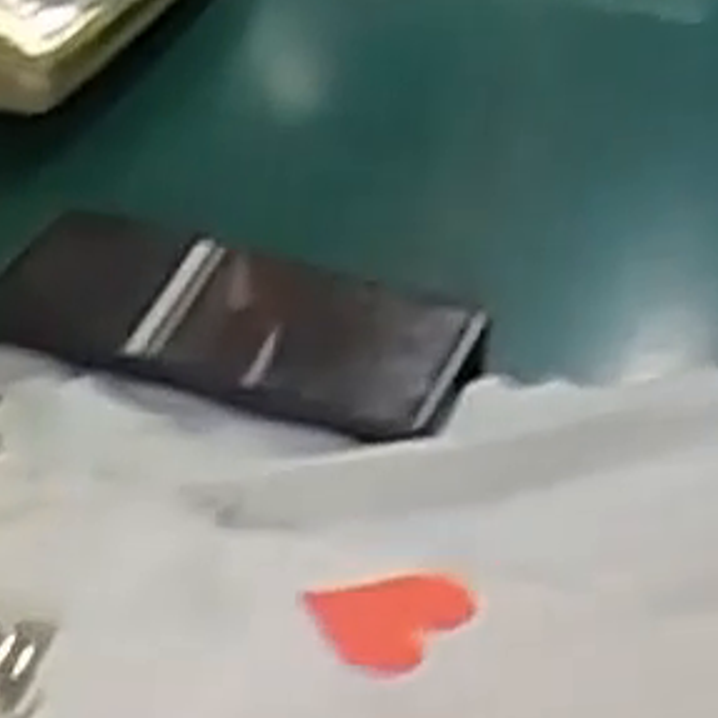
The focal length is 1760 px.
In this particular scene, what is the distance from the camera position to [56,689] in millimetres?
466

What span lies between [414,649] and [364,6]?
1.642 ft

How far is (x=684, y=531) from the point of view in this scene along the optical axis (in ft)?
1.694

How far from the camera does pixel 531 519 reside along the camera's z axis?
1.699 ft

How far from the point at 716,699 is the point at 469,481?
0.334ft

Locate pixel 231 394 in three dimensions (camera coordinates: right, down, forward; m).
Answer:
(-0.041, 0.011, 0.567)

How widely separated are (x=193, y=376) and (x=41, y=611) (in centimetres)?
10.9

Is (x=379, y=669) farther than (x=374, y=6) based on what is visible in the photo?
No

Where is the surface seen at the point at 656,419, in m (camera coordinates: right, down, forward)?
(0.094, 0.019, 0.548)

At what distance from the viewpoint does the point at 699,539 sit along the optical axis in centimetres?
51.5

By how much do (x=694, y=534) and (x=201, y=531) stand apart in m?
0.144

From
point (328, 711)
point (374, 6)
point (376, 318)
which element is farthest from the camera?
point (374, 6)

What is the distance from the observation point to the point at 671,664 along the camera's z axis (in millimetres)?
476

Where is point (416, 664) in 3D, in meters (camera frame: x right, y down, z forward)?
(0.016, 0.082, 0.472)

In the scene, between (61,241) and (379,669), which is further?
(61,241)

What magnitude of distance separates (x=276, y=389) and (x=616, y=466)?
11.2cm

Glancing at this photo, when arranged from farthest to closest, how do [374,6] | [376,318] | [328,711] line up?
[374,6]
[376,318]
[328,711]

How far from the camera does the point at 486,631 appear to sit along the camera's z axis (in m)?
0.480

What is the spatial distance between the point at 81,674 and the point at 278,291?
0.161 metres

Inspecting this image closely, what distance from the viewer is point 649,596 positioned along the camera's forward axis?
1.617 feet

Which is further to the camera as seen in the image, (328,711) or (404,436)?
(404,436)

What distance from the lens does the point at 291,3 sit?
90.9 centimetres

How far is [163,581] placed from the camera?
50.0 centimetres
